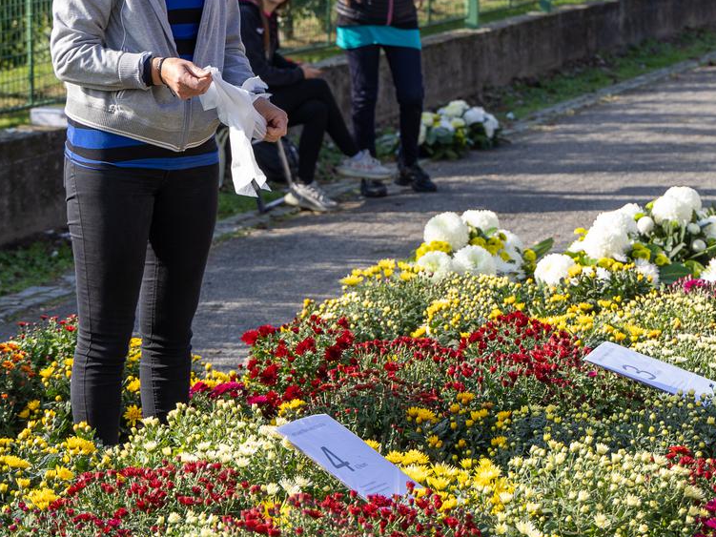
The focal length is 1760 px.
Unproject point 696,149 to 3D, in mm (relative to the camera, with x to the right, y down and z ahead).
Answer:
(2223, -781, 11458)

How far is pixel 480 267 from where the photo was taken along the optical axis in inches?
255

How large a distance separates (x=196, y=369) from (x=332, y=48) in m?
7.10

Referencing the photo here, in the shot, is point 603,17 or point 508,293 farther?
point 603,17

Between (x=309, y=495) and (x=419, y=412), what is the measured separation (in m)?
0.95

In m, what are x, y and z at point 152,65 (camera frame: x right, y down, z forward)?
(-0.49, -0.48, 4.19)

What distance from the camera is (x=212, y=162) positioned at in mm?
4559

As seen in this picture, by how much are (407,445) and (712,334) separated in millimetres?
1223

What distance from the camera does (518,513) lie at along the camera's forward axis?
3.79m

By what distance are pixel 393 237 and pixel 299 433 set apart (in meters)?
4.73

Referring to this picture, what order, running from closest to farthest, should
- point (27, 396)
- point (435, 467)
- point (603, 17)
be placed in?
1. point (435, 467)
2. point (27, 396)
3. point (603, 17)

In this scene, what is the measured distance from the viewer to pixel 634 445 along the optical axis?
4.35 metres

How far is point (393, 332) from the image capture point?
5816 mm

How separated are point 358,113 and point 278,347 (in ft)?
15.4

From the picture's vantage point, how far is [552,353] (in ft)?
16.6

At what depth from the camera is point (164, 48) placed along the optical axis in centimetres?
432

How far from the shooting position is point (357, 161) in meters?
9.74

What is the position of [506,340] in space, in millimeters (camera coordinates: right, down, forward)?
(441, 215, 5215)

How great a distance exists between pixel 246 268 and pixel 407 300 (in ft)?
6.88

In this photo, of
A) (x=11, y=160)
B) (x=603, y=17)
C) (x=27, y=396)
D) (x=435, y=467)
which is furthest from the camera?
(x=603, y=17)

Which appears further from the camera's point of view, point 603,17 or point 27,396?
point 603,17

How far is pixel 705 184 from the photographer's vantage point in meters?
10.1

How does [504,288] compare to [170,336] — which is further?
[504,288]
